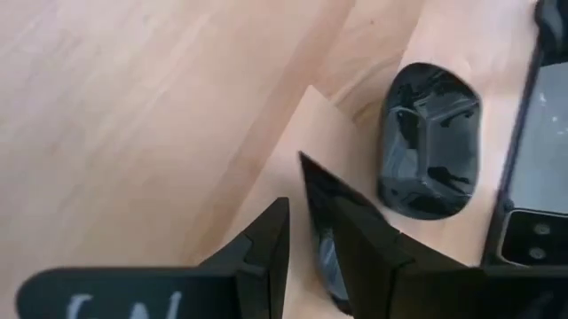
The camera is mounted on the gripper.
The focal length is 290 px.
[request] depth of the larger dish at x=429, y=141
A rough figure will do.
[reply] 6 inches
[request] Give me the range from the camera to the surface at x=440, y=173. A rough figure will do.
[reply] 6 inches
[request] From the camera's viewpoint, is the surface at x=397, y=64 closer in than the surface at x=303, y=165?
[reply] no
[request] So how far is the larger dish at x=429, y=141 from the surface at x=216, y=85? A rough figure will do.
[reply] 5 inches
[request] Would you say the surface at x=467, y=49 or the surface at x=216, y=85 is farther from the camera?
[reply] the surface at x=467, y=49
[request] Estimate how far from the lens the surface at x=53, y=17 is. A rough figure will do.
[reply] 3 inches
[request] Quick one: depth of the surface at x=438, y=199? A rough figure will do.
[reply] 6 inches
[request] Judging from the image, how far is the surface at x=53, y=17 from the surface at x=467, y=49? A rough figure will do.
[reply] 10 inches
